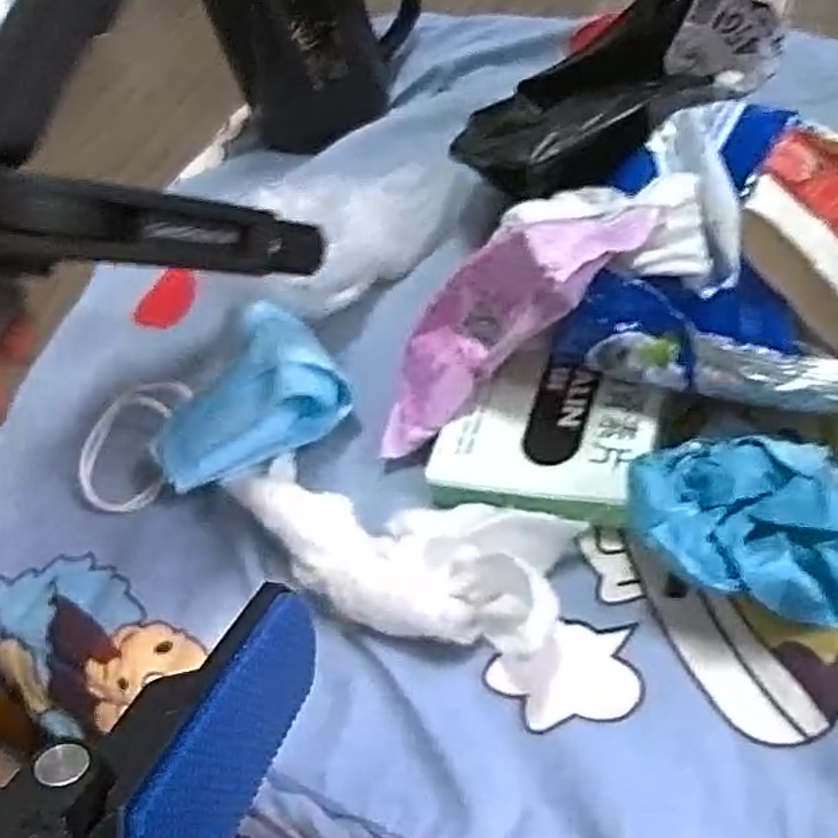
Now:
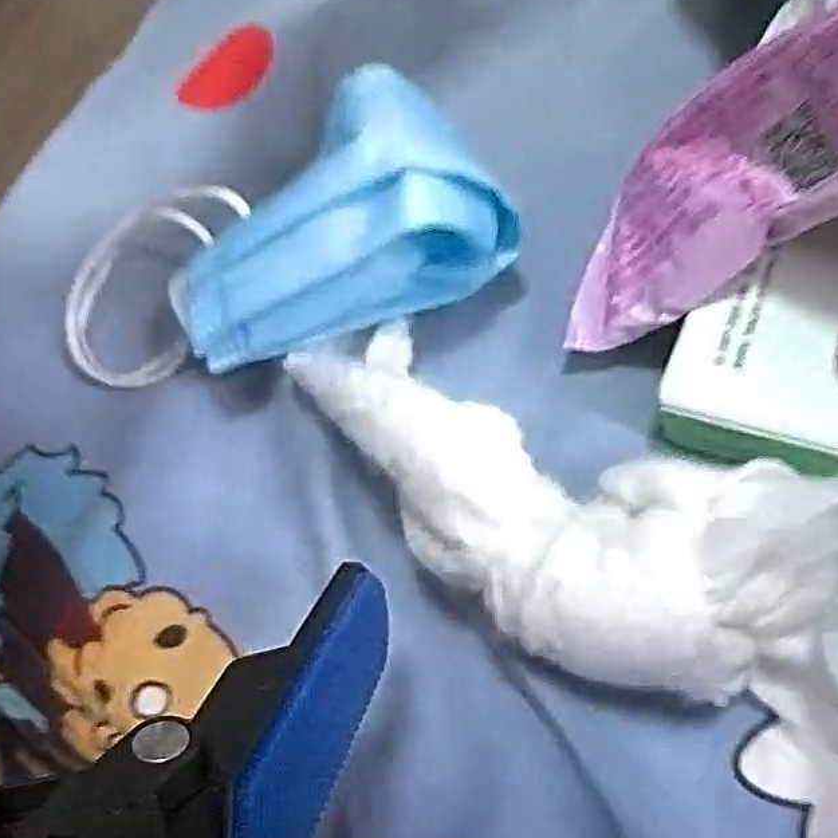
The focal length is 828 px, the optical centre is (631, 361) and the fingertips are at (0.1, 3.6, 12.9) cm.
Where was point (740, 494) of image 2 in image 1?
[450, 523]
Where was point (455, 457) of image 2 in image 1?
[309, 523]
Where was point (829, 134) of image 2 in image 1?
[496, 316]
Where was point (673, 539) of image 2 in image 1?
[414, 552]
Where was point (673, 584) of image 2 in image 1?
[419, 568]
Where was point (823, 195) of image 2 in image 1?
[496, 350]
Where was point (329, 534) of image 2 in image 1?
[253, 576]
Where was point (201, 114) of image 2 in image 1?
[152, 331]
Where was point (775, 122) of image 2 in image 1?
[468, 313]
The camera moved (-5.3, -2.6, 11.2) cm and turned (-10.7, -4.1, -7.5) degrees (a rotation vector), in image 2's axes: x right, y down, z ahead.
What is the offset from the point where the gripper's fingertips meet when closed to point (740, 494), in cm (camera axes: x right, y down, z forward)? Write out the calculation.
Same point in image 1: (450, 523)
Lens distortion: small
Corrected for the turn = (450, 523) rotated by (10.7, 4.1, 7.5) degrees = (505, 345)
Disparity in x = 505 - 740 = -235 px
Pixels from centre = 505 - 631 = -126 px
Depth = (focal length * move right - pixels from centre * move ahead) / disparity = (828 * (-5.3) - (-126) * 11.2) / (-235) = (-4388.4 - (-1411.2)) / (-235) = -2977.2 / (-235) = 12.7 cm
Right of the camera = (x - centre x) * depth / focal length = (740 - 631) * 12.7 / 828 = 1.7 cm
Down from the camera = (y - centre y) * depth / focal length = (494 - 361) * 12.7 / 828 = 2.0 cm
From the fingertips = (right, down, depth) - fingertips = (1.7, 2.0, 12.7) - (0.1, 3.6, 12.9) = (1.6, -1.6, -0.2) cm
Would the fingertips close on that exact spot? maybe
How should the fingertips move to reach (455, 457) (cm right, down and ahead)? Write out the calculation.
Same point in image 1: (309, 523)
Lens distortion: too large to triangulate
Depth ≈ 13.7 cm
Right of the camera = (x - centre x) * depth / focal length = (455 - 631) * 13.7 / 828 = -2.9 cm
Down from the camera = (y - centre y) * depth / focal length = (457 - 361) * 13.7 / 828 = 1.6 cm
From the fingertips = (right, down, depth) - fingertips = (-2.9, 1.6, 13.7) - (0.1, 3.6, 12.9) = (-3.0, -2.0, 0.8) cm
Would the fingertips close on that exact spot? maybe
